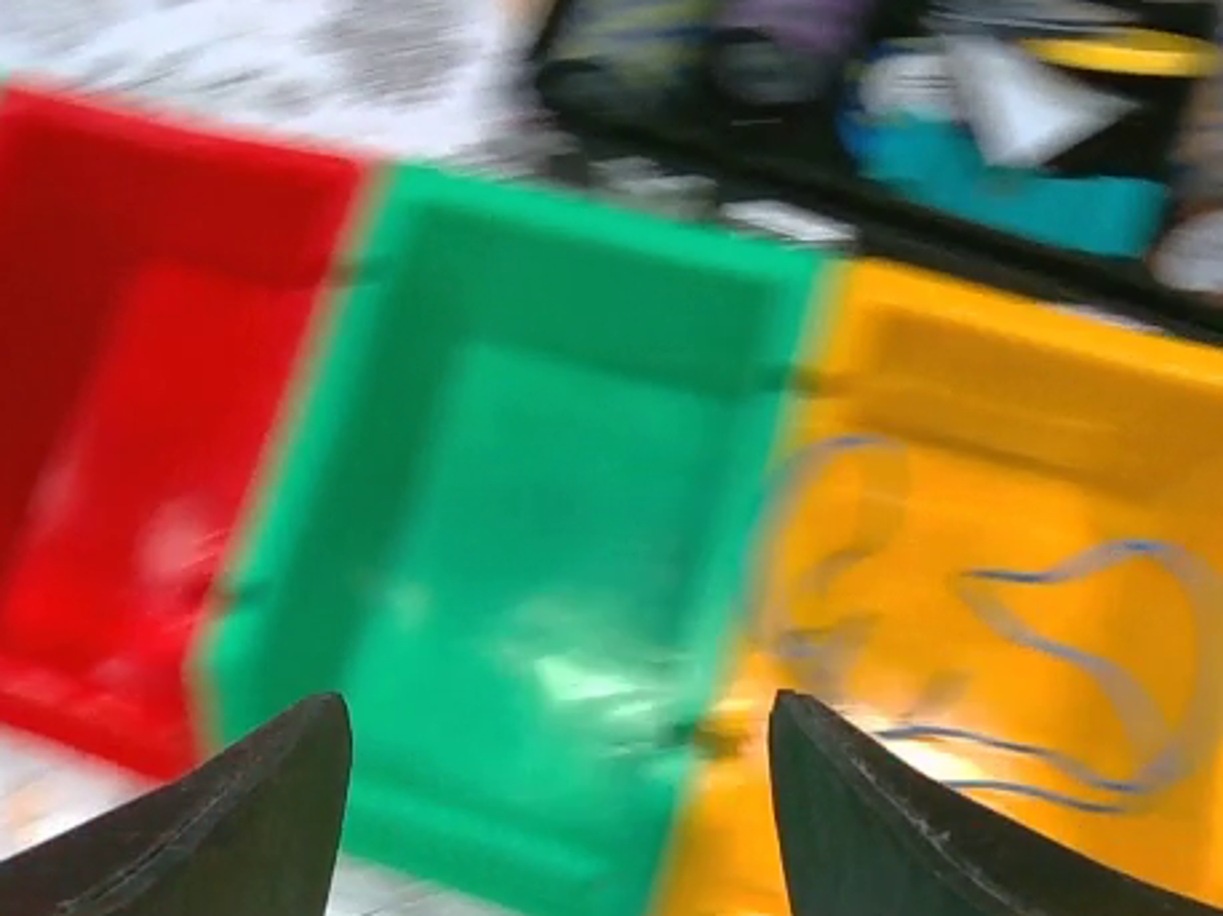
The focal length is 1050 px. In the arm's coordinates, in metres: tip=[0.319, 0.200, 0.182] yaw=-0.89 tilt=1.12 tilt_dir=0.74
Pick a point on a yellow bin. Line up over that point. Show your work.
Yellow bin: pixel (978, 425)
Going straight down, the gripper lands at: (631, 785)
Offset right in the image ≈ 0.102 m
Offset up in the image ≈ 0.097 m
Image right, in the arm's axes = (cos(yaw), sin(yaw)) = (cos(-0.89), sin(-0.89)) = (0.629, -0.777)
Image up, in the arm's axes = (-sin(yaw), cos(yaw)) = (0.777, 0.629)
Move = offset right * image right + offset up * image up = 0.102 * (0.629, -0.777) + 0.097 * (0.777, 0.629) = (0.140, -0.018) m
Goal = tip + move = (0.319, 0.200) + (0.140, -0.018) = (0.459, 0.182) m
Distance to move = sqrt(0.140^2 + (-0.018)^2) = 0.141 m
Lined up before the move (within 0.02 m)? 0.141 >= 0.02, so no
